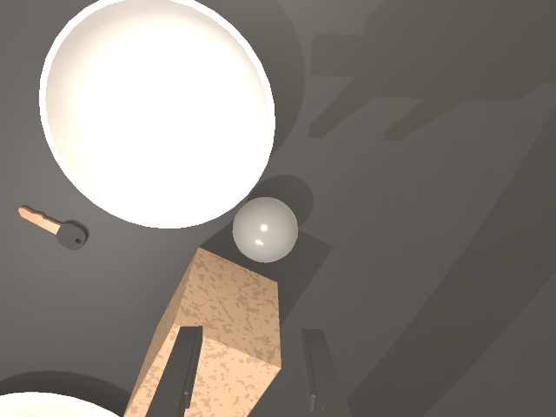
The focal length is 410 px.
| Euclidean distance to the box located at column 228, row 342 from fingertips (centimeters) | 6.4 |
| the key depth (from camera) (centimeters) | 27.2 |
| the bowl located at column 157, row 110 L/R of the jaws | left |
